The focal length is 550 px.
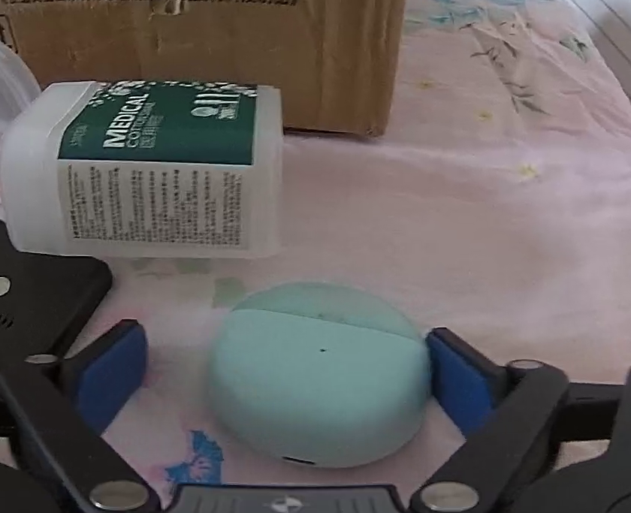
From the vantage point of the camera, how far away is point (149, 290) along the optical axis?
0.569 feet

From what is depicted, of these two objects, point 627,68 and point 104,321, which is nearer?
point 104,321

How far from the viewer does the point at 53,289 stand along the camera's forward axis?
0.526 ft

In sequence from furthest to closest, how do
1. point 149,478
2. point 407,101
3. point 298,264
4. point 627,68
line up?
point 627,68 > point 407,101 > point 298,264 > point 149,478

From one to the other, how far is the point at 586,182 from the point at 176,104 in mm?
162

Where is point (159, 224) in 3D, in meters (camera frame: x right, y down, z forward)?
(-0.044, -0.009, 0.156)

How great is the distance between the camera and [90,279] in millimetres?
165

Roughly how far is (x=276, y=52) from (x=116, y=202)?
82 mm

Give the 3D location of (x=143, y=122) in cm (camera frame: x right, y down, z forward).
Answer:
(-4.9, -3.8, 15.2)

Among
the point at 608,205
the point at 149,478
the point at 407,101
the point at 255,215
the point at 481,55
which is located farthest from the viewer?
the point at 481,55

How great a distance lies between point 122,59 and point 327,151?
3.46 inches

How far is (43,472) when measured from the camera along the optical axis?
64 mm

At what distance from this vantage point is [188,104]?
6.53 inches

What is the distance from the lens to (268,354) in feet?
0.416

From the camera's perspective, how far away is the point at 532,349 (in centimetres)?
16.5

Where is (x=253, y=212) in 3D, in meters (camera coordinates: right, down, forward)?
(-0.017, -0.012, 0.157)

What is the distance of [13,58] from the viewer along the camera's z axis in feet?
0.592

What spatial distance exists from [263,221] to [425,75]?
14.2 cm

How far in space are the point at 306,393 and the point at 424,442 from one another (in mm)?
38

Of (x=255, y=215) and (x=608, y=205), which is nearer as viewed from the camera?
(x=255, y=215)

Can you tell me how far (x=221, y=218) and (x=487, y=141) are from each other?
0.418 feet

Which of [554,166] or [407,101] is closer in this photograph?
[554,166]

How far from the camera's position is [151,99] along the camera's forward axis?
0.552ft
